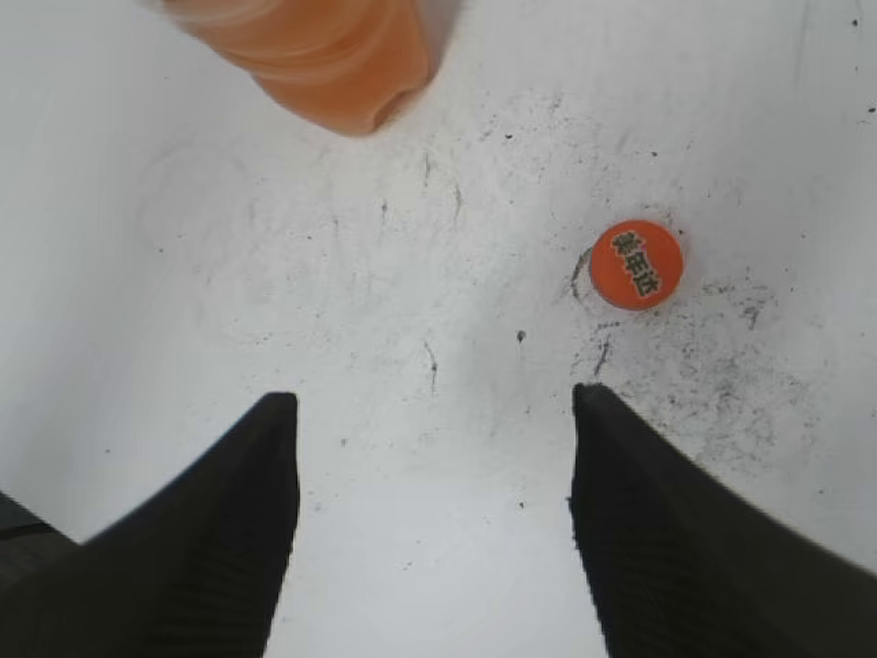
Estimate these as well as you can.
Is the round orange plastic cap at column 637, row 263 located up or down from the bottle at column 336, row 61, as seen in the picture? Answer: down
Getting the round orange plastic cap at column 637, row 263 to the bottle at column 336, row 61 means moving it which way on screen, right or left? Answer: left
For grasp planning: is the width of the round orange plastic cap at column 637, row 263 less than 50 mm? Answer: Yep.
